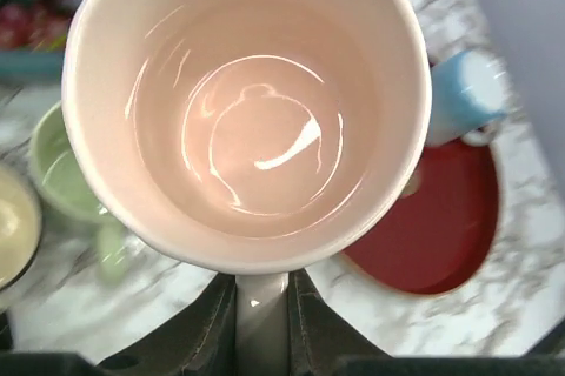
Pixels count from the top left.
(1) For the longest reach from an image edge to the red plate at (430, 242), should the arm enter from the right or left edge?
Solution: left
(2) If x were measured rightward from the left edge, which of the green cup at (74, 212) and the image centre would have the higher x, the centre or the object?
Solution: the centre
